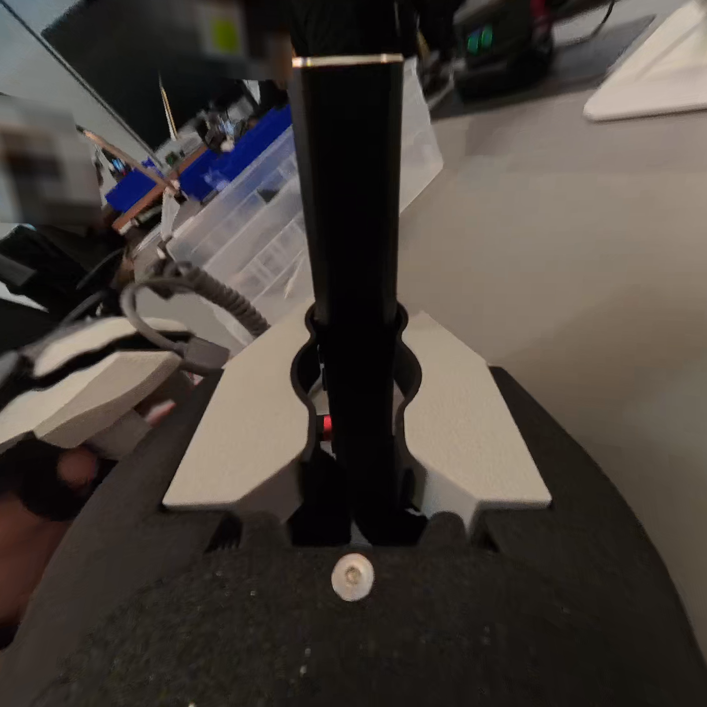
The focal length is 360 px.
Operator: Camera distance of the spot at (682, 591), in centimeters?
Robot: 11.7 cm
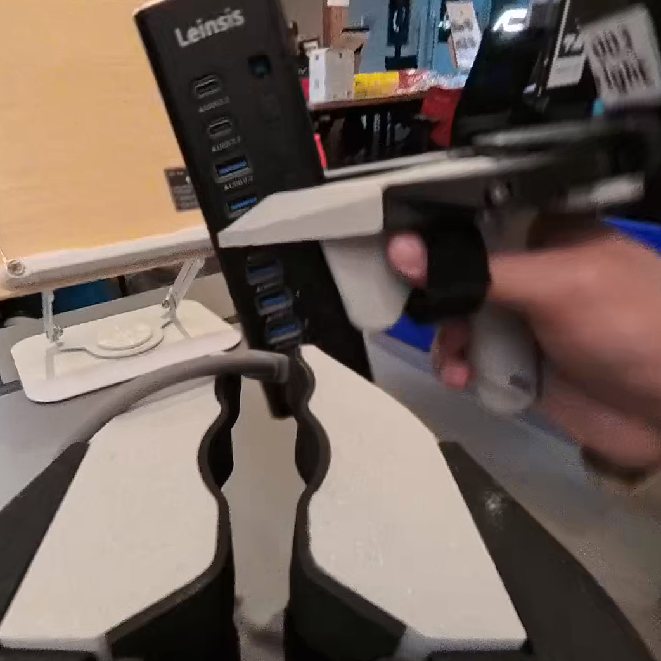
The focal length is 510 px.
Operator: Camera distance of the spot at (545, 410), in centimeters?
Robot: 24.6 cm
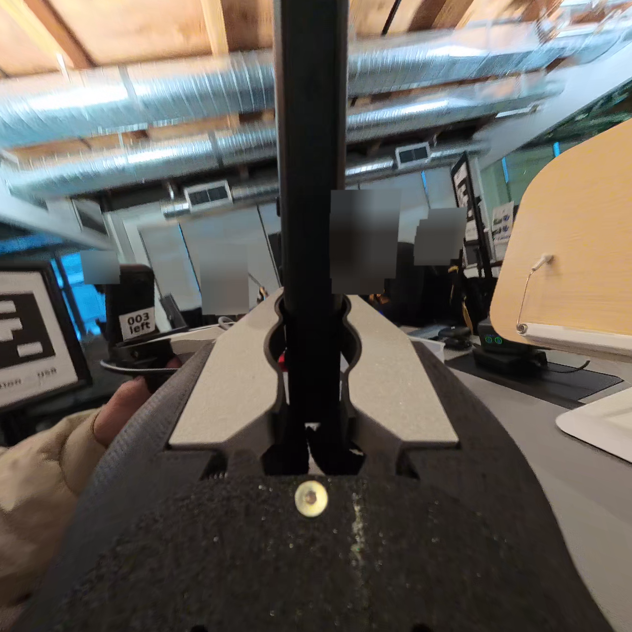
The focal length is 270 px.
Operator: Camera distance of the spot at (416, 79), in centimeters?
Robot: 292.5 cm
